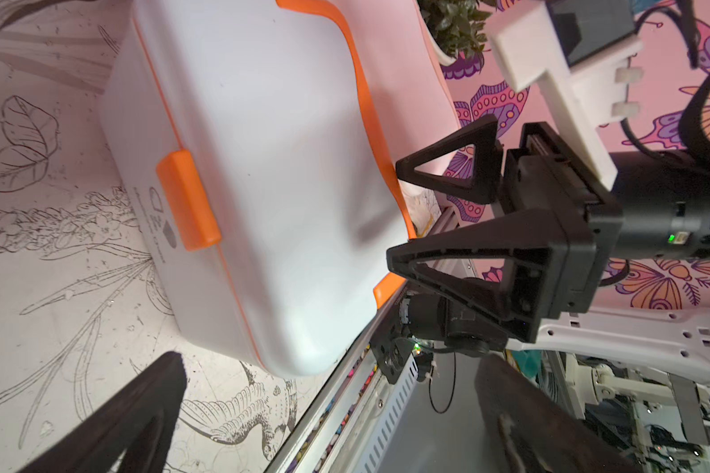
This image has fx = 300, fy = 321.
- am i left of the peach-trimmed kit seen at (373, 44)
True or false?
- true
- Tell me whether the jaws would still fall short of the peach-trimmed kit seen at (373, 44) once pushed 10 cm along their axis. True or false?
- true
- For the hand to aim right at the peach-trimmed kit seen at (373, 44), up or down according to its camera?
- up
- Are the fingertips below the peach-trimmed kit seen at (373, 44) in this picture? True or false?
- true
